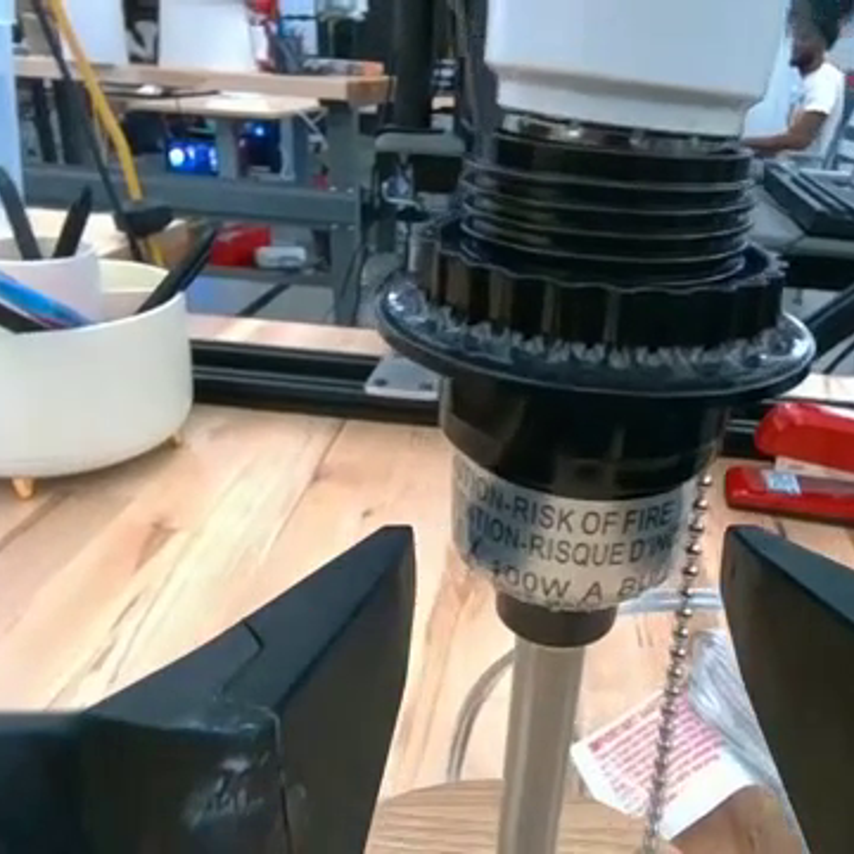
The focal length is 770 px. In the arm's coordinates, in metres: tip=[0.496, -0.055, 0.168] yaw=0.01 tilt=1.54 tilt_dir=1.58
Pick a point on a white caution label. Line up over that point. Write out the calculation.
White caution label: pixel (570, 553)
Spot straight below the gripper: (567, 635)
Error right in the image ≈ -0.002 m
Error up in the image ≈ -0.009 m, ignoring height (the point only appears above the landing spot because of the viewpoint)
Image right, in the arm's axes = (cos(yaw), sin(yaw)) = (cos(0.01), sin(0.01)) = (1.000, 0.010)
Image up, in the arm's axes = (-sin(yaw), cos(yaw)) = (-0.010, 1.000)
Move = error right × image right + error up × image up = -0.002 × (1.000, 0.010) + (-0.009) × (-0.010, 1.000) = (-0.002, -0.009) m
New position = tip + move = (0.496, -0.055) + (-0.002, -0.009) = (0.494, -0.064) m
Distance to move = √((-0.002)² + (-0.009)²) = 0.009 m
Already lined up (within 0.02 m)? 0.009 < 0.02, so yes
